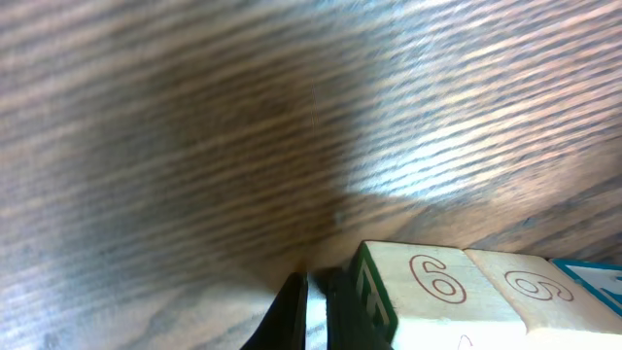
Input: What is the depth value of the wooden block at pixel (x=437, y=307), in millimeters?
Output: I'd estimate 71 mm.
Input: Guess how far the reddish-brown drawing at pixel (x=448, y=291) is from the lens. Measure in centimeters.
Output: 7.6 cm.
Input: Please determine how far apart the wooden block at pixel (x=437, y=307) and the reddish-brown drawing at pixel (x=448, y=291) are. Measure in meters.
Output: Best guess: 0.007 m.
